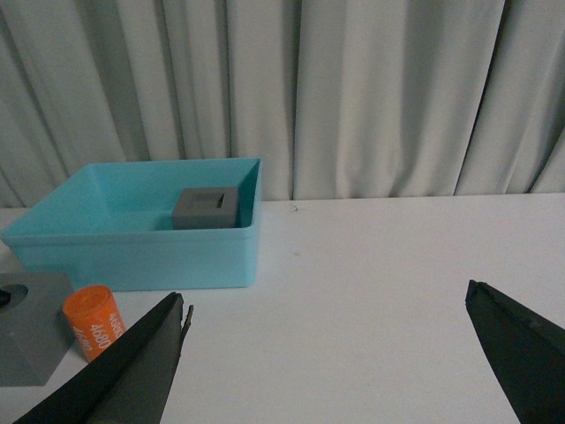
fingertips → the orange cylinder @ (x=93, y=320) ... 32.5 cm
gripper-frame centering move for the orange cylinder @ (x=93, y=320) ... 19.7 cm left, 19.3 cm down
